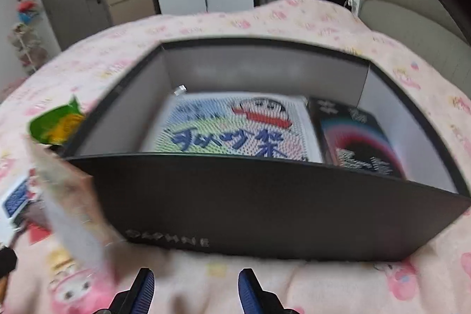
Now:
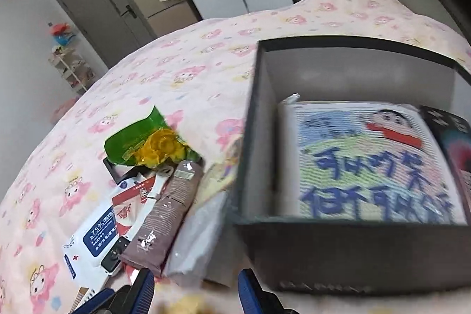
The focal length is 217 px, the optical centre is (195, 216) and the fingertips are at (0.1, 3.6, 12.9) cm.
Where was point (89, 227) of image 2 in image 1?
[9, 195]
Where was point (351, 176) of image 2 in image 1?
[199, 148]
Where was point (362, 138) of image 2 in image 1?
[223, 119]
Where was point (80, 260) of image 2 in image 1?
out of view
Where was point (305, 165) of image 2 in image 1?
[161, 140]
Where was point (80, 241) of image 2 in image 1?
[1, 206]
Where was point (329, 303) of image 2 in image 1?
[174, 257]
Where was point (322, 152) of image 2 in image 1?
[181, 130]
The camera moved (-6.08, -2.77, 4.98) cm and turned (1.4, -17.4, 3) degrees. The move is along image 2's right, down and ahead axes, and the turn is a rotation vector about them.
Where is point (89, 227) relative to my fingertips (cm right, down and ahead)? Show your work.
In image 1: (9, 195)
Lens distortion: too large to triangulate
Estimated depth ≈ 26.0 cm
Right of the camera ≈ -13.9 cm
Down from the camera ≈ 1.4 cm
From the fingertips = (right, down, depth) - fingertips = (-13.9, 1.4, 26.0) - (0.1, 3.6, 12.9) = (-14.0, -2.2, 13.1) cm
Would closing now pinch that exact spot? no
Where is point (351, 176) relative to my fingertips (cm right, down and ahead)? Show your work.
In image 1: (199, 148)
Lens distortion: too large to triangulate
Estimated depth ≈ 12.9 cm
Right of the camera ≈ 11.7 cm
Down from the camera ≈ -3.0 cm
From the fingertips = (right, down, depth) - fingertips = (11.7, -3.0, 12.9) - (0.1, 3.6, 12.9) = (11.6, -6.6, 0.0) cm
Would closing now pinch that exact spot? no
